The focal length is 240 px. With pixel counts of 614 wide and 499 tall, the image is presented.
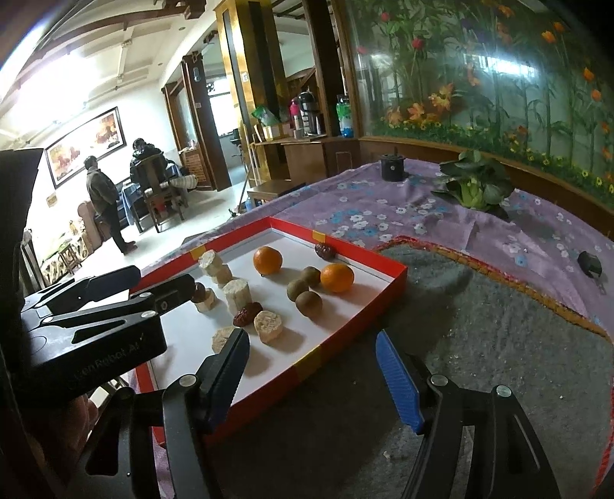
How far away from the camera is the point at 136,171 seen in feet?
6.912

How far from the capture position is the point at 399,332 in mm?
198

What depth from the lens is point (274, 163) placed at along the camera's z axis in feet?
6.910

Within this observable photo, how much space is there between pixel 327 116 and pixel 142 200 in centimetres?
290.2

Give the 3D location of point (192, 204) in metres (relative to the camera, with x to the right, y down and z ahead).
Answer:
(-1.809, -1.055, 3.239)

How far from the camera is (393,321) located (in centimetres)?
20.8

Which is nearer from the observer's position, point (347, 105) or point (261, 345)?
point (261, 345)

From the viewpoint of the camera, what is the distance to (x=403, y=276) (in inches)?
8.63

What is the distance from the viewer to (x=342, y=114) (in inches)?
51.30

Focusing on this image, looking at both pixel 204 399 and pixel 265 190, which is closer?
pixel 204 399

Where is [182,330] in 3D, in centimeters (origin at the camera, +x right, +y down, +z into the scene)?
(-13.8, 6.2, 22.5)

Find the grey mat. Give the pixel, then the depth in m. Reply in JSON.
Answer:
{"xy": [499, 326], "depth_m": 0.177}

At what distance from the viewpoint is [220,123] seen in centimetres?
346.5

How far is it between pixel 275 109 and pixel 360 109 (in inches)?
38.60

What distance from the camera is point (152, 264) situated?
0.367m

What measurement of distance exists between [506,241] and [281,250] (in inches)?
14.02

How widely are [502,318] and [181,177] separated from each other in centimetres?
346.7

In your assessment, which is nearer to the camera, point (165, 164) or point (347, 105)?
point (347, 105)
